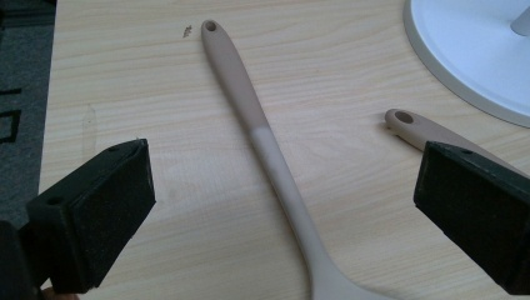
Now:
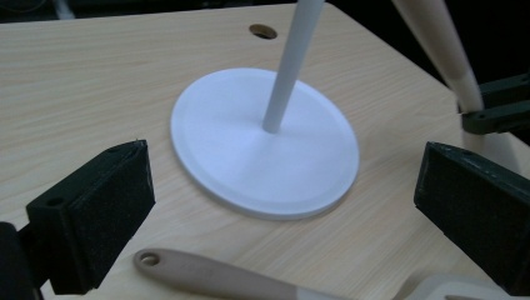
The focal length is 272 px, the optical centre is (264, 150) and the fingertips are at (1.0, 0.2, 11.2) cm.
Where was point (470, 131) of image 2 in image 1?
out of view
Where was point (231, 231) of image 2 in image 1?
[469, 122]
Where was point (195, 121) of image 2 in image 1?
[438, 14]
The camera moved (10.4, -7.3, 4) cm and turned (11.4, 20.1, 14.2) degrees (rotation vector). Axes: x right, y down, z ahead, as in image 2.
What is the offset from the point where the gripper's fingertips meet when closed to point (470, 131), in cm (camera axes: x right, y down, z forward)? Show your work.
Match in image 1: out of view, so can't triangulate
Estimated depth ≈ 19.4 cm
Right of the camera = (x - centre x) · depth / focal length = (470 - 264) · 19.4 / 272 = 14.7 cm
Down from the camera = (y - centre y) · depth / focal length = (131 - 150) · 19.4 / 272 = -1.4 cm
Offset = (right, down, depth) - fingertips = (14.7, -1.4, 19.4) - (1.0, 0.2, 11.2) = (13.7, -1.6, 8.2) cm
Between the fingers? no
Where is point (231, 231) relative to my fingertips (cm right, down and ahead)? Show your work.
Match in image 1: (469, 122)
Lens distortion: small
With the camera's turn undone = (469, 122) rotated by (-11.4, -20.1, -14.2) degrees = (341, 146)
Shift in x = 341 - 231 = 110 px
Pixels from centre = 341 - 264 = 77 px
Depth = (focal length · move right - pixels from centre · move ahead) / shift = (272 · 10.4 - 77 · 4) / 110 = (2828.8 - 308) / 110 = 2520.8 / 110 = 22.9 cm
Right of the camera = (x - centre x) · depth / focal length = (231 - 264) · 22.9 / 272 = -2.8 cm
Down from the camera = (y - centre y) · depth / focal length = (231 - 150) · 22.9 / 272 = 6.8 cm
Offset = (right, down, depth) - fingertips = (-2.8, 6.8, 22.9) - (1.0, 0.2, 11.2) = (-3.8, 6.6, 11.7) cm
Between the fingers? no
